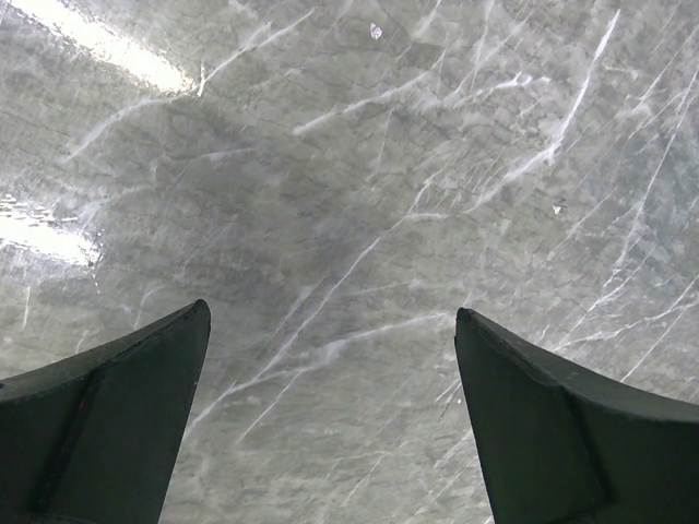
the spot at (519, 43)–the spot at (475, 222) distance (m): 0.11
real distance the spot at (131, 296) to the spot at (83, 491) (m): 0.14
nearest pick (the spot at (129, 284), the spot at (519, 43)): spot at (129, 284)
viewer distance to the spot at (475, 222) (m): 0.28
